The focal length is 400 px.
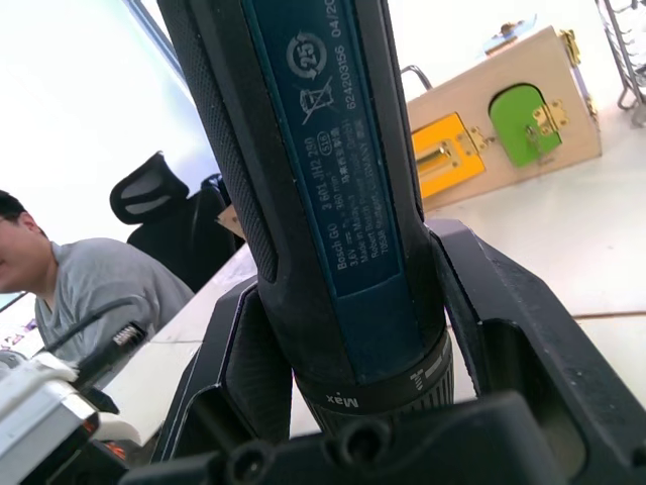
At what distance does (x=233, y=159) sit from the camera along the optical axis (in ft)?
0.199

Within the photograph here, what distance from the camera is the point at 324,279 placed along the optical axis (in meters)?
0.066

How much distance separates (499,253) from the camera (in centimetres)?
6.9

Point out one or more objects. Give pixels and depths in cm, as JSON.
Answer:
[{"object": "person", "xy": [92, 278], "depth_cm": 87.4}]

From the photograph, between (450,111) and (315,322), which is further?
(450,111)

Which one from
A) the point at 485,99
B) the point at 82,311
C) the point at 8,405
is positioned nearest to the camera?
the point at 8,405

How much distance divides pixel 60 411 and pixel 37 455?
11 millimetres

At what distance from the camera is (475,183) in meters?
0.391

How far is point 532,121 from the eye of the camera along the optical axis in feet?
1.106

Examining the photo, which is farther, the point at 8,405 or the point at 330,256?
the point at 8,405

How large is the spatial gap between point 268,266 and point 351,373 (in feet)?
0.086

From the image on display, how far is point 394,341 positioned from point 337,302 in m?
0.014

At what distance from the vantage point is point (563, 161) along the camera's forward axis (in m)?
0.355

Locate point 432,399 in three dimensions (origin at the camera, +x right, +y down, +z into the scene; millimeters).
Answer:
(22, 34, 83)

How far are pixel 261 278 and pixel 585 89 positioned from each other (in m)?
0.392

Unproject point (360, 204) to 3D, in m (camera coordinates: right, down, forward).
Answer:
(0.005, -0.005, 0.063)

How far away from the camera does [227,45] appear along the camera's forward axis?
5.4 centimetres

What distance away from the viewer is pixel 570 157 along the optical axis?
13.80 inches
